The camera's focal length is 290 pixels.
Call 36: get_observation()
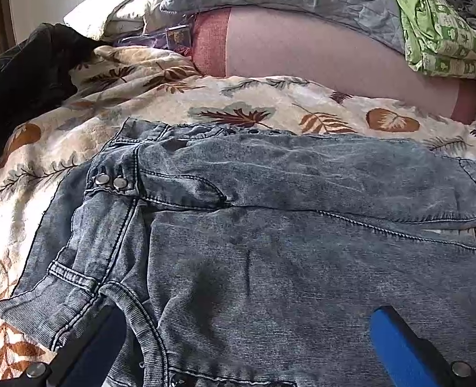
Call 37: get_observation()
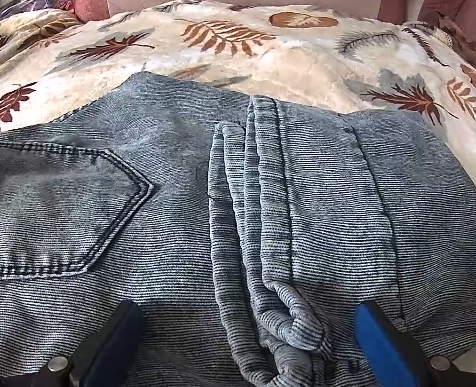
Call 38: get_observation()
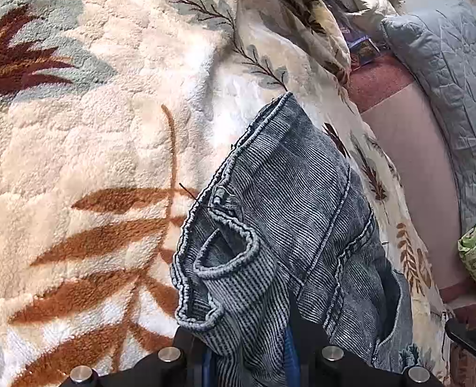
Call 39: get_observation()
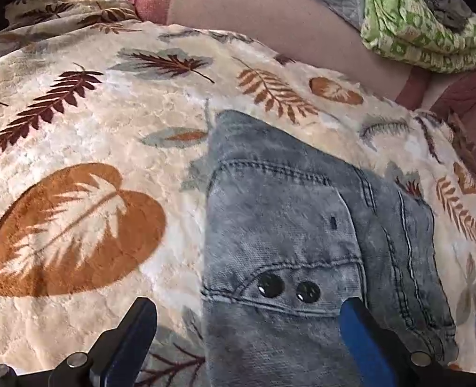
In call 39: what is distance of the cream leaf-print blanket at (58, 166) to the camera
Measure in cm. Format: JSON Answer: {"result_cm": 21.2}
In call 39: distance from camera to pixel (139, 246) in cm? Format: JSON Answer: {"result_cm": 18.8}
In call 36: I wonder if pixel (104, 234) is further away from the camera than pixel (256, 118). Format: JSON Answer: {"result": false}
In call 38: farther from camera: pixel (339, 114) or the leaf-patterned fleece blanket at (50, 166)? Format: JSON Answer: {"result": "pixel (339, 114)"}
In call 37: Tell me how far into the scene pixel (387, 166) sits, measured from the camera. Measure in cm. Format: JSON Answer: {"result_cm": 15.6}
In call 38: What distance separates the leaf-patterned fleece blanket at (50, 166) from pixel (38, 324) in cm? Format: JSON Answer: {"result_cm": 5.6}
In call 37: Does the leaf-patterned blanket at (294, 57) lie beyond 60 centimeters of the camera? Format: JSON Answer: {"result": false}
